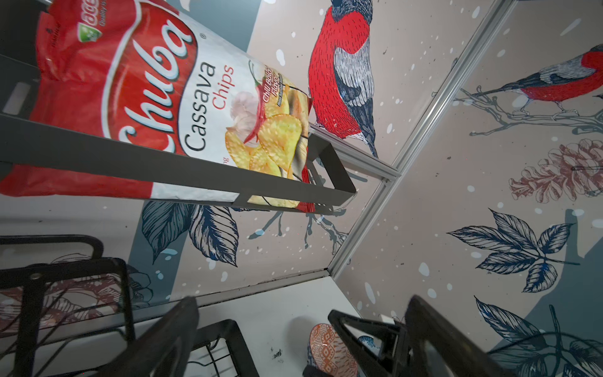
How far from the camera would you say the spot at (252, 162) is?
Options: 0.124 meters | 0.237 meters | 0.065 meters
0.237 meters
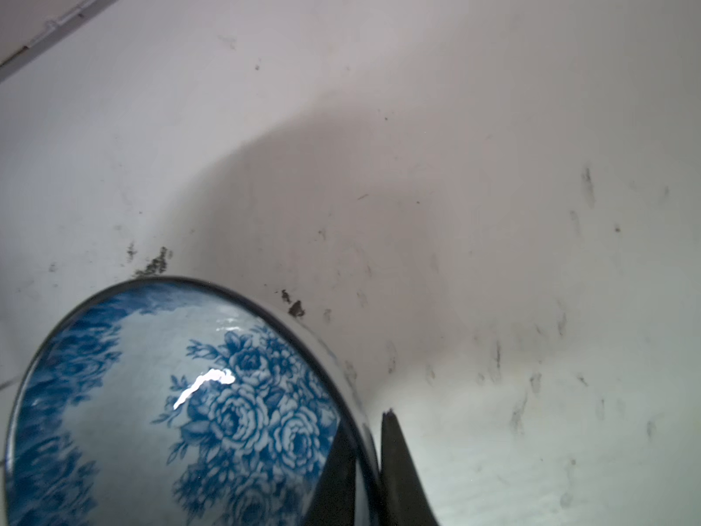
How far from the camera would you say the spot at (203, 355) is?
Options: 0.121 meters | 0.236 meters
0.121 meters
